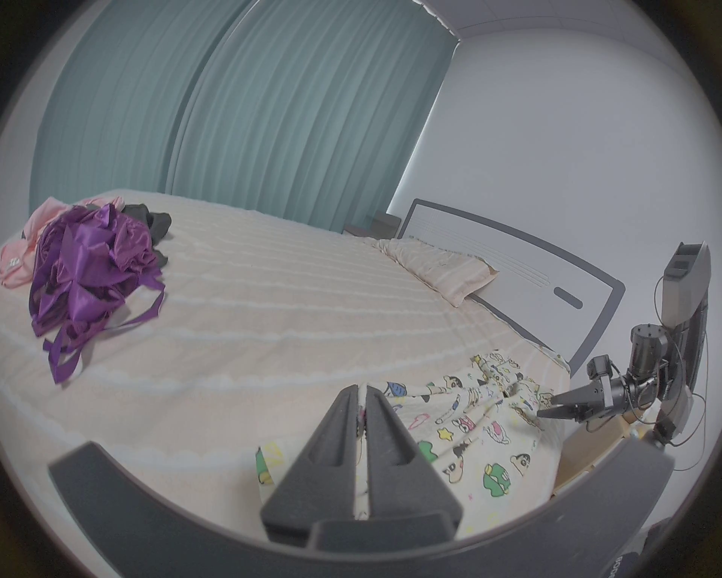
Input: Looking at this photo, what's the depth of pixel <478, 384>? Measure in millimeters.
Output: That's 293 mm.
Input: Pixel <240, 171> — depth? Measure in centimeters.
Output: Depth: 103.6 cm.
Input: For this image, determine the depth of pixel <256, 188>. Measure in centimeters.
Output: The depth is 114.2 cm.
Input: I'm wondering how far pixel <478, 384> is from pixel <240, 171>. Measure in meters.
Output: About 1.561 m.
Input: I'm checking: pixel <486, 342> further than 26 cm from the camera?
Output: yes
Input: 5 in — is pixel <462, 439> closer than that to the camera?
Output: no
